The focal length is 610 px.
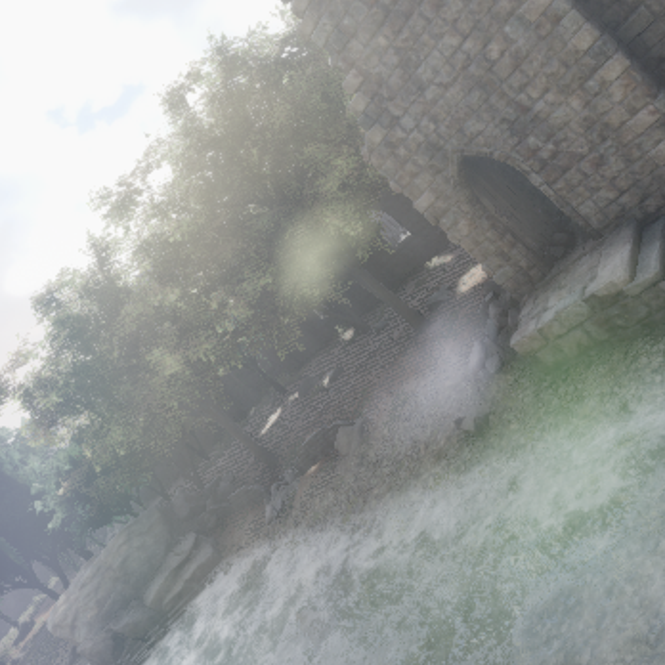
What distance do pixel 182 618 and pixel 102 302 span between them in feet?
43.7

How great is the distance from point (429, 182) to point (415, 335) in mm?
8369

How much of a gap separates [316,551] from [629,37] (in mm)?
16460

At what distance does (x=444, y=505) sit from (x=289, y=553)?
7.99m

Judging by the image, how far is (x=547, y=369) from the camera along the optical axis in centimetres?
1465

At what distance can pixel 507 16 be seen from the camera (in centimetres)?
1235

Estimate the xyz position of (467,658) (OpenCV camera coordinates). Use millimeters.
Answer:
(2592, 6137, 11729)

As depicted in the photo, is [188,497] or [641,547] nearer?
[641,547]

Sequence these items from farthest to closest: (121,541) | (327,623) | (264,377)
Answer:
1. (264,377)
2. (121,541)
3. (327,623)

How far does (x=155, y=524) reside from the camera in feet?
101

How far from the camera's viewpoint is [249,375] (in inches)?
1902

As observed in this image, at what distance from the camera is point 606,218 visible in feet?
46.1

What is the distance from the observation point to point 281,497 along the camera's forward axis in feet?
79.5

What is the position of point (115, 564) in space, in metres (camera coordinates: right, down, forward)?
(-10.03, 10.78, 29.91)

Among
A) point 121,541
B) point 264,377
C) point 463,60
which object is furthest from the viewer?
point 264,377

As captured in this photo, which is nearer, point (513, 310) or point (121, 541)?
point (513, 310)

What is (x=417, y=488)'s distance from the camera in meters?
16.7

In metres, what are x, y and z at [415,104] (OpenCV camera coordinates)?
(2.05, -5.56, 14.46)

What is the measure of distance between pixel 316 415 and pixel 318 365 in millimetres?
9806

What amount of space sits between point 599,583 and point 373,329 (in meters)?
21.4

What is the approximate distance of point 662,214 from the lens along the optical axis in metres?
13.3

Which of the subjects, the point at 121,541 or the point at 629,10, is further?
the point at 121,541

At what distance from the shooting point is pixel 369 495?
18.8 meters
